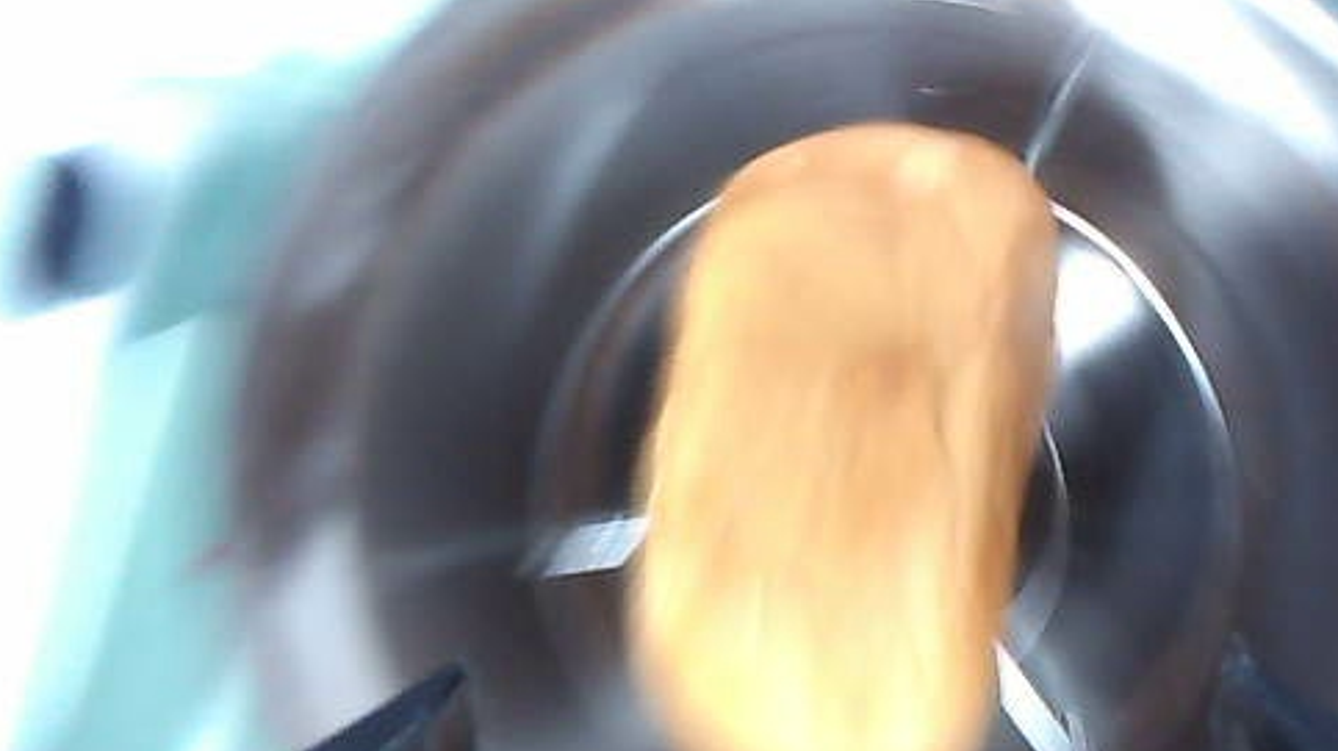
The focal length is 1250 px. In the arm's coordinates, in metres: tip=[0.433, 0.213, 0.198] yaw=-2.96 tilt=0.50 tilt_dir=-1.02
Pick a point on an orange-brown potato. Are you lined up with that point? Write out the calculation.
Orange-brown potato: at (849, 469)
Going straight down, the gripper lands at: (895, 674)
Gap right in the picture ≈ -0.006 m
Gap up in the picture ≈ 0.024 m
Picture right, in the arm's axes = (cos(yaw), sin(yaw)) = (cos(-2.96), sin(-2.96)) = (-0.984, -0.181)
Picture up, in the arm's axes = (-sin(yaw), cos(yaw)) = (0.181, -0.984)
Move = gap right * picture right + gap up * picture up = -0.006 * (-0.984, -0.181) + 0.024 * (0.181, -0.984) = (0.010, -0.023) m
Goal = tip + move = (0.433, 0.213) + (0.010, -0.023) = (0.443, 0.190) m
Length of the move = sqrt(0.010^2 + (-0.023)^2) = 0.025 m
Lined up (within 0.02 m)? 0.025 >= 0.02, so no
